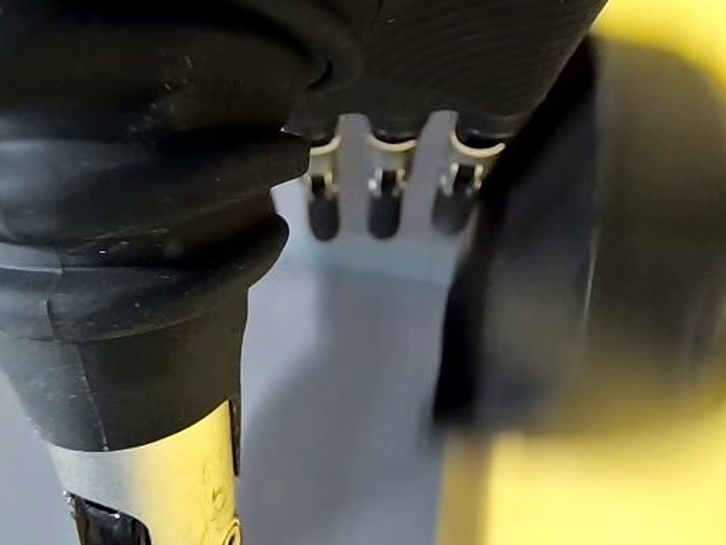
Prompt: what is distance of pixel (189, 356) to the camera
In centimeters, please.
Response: 6.8 cm

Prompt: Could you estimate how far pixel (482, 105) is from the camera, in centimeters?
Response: 8.8 cm

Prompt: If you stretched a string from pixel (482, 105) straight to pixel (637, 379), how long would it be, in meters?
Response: 0.125 m

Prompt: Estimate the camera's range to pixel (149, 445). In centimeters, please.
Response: 7.1 cm

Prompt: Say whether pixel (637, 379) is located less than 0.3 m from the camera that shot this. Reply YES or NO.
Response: YES

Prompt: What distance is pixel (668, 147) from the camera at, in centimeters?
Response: 16.1 cm

